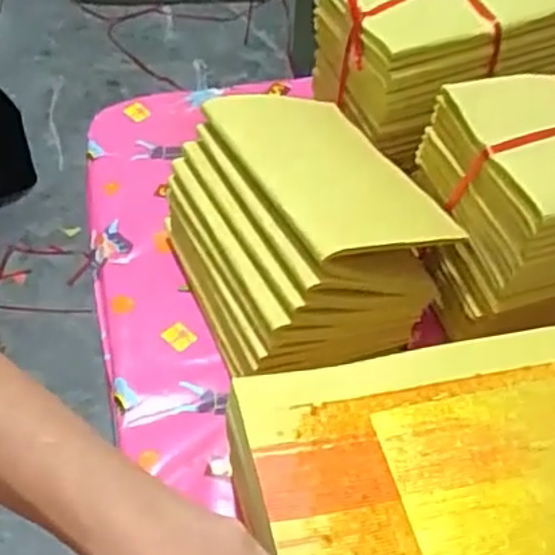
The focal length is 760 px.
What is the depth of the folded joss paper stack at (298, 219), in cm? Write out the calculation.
Edge pixels: (169, 234), (464, 234)
Real size ≈ 19.6 cm
Size in the image = 464 - 169 = 295 px
Depth = focal length * real size / size in the image = 760 * 19.6 / 295 = 50.5 cm
